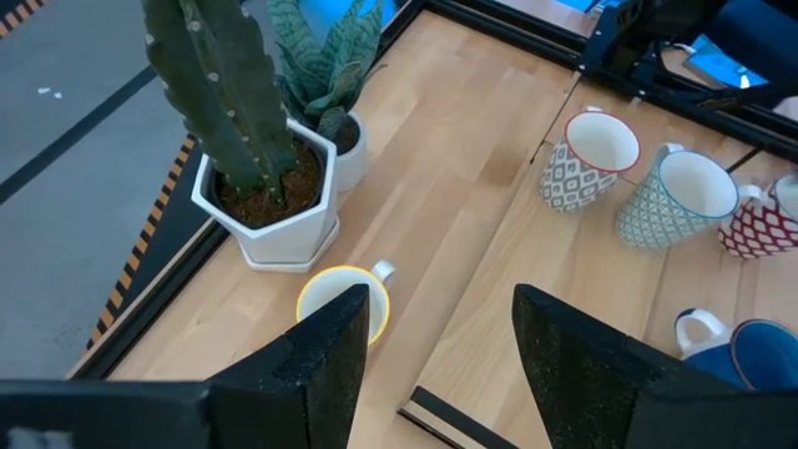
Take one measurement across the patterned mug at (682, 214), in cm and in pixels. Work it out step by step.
True span ~ 10.7 cm
Opposite edges: (662, 247), (716, 162)
Apparent span = sqrt((716 - 662)**2 + (247 - 162)**2) = 101 px
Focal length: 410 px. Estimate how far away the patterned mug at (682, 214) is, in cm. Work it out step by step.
Depth = focal length * true span / apparent span = 410 * 10.7 / 101 = 43.4 cm
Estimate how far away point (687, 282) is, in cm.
54.2
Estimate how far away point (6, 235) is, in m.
1.426
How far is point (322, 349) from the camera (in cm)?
6.9
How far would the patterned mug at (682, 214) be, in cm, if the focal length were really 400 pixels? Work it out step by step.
Depth = focal length * true span / apparent span = 400 * 10.7 / 101 = 42.4 cm
